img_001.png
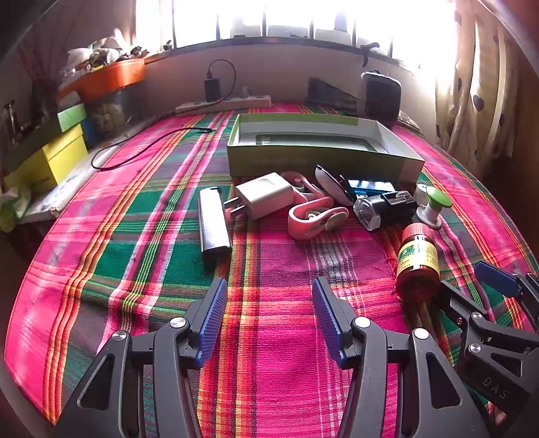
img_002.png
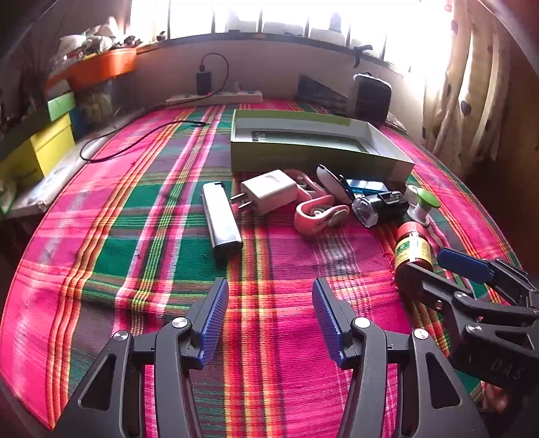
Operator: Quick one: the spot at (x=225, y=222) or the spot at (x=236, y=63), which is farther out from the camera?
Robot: The spot at (x=236, y=63)
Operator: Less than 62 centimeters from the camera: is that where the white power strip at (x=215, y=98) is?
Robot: Yes
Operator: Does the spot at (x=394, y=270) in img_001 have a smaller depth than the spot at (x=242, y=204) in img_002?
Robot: Yes
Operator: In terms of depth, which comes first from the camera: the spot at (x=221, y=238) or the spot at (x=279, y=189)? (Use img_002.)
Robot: The spot at (x=221, y=238)
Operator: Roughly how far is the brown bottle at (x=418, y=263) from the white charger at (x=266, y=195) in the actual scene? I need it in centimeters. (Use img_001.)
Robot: 12.1 centimeters
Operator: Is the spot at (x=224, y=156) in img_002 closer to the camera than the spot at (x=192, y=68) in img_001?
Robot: Yes
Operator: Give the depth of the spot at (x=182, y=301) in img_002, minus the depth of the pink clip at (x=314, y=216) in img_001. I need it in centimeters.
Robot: -3.4 centimeters
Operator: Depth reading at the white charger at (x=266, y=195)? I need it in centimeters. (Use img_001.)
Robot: 16.4 centimeters
